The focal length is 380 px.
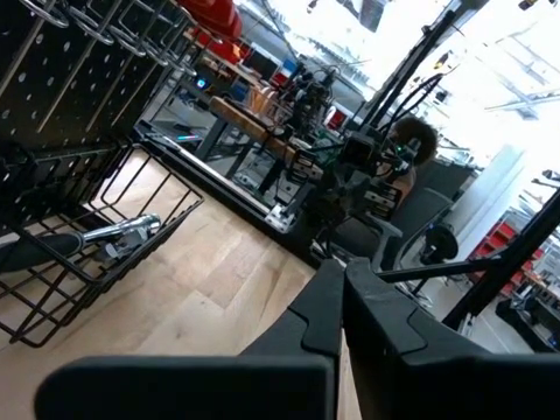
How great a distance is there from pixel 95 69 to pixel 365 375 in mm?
307

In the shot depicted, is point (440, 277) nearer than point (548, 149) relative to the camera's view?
Yes

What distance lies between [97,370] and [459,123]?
18.181 ft

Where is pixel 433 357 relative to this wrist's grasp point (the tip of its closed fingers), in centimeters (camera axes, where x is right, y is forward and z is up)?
(0.4, -5.4, -0.2)

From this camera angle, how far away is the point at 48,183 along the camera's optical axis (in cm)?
34.6

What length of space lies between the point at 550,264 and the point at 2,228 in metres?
6.023

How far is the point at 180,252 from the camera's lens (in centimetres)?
51.3

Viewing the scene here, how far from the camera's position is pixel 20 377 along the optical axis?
0.256m

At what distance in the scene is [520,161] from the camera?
4.492 meters

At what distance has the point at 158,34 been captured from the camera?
13.20 inches

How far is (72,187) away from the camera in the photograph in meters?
0.396

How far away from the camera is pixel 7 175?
0.941 ft

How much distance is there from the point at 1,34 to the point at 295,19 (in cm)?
552.2

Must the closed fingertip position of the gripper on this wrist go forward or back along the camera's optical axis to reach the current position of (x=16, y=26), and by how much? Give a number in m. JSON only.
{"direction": "forward", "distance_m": 0.099}

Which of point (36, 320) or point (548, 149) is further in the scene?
point (548, 149)

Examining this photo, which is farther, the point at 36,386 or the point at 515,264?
the point at 515,264

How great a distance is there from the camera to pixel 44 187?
0.344 meters

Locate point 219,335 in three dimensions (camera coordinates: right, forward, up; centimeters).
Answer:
(-6.4, 41.2, -13.5)

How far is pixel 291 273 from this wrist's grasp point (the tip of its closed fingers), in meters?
0.572

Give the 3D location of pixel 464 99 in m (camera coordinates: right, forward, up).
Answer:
(2.425, 4.773, 1.445)

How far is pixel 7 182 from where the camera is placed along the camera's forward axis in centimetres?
29.0

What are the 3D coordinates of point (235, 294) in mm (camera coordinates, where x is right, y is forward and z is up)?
(-58, 502, -111)

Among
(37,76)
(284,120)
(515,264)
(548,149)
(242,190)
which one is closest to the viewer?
(37,76)

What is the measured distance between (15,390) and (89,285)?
79 mm

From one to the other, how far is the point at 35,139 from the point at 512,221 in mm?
5249

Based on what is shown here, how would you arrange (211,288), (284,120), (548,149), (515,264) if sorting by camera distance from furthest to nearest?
1. (548,149)
2. (284,120)
3. (515,264)
4. (211,288)

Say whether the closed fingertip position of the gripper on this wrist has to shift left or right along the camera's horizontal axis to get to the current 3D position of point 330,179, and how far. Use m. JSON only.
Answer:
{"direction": "right", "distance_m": 0.063}
